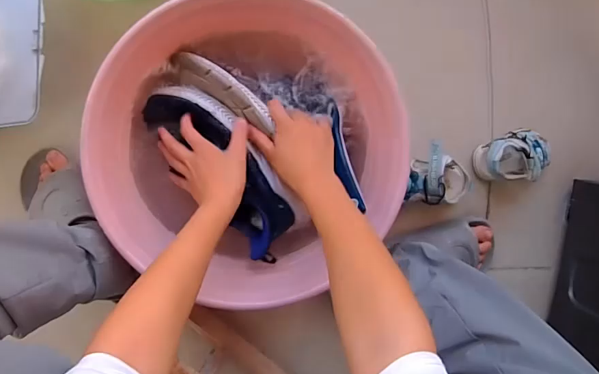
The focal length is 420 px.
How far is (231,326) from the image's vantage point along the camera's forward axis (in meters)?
0.583

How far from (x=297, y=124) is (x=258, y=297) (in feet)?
0.699

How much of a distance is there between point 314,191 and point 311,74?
0.175m

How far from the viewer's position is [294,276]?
0.507m

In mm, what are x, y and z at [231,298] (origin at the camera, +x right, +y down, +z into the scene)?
(-81, 134, 489)

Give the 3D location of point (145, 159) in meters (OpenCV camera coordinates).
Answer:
(-0.206, -0.039, 0.539)

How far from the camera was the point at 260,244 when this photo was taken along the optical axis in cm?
52.0

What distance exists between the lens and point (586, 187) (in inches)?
25.29

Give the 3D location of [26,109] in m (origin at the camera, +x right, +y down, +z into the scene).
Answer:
(-0.331, -0.107, 0.435)

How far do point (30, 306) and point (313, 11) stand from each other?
437 millimetres

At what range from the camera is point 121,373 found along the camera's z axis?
24.1 centimetres

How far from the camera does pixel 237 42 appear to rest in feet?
1.665

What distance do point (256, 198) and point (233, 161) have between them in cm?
6.4

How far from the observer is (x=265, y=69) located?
1.790 ft

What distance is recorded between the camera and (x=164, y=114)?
515mm

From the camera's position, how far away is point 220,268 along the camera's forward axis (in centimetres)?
51.9
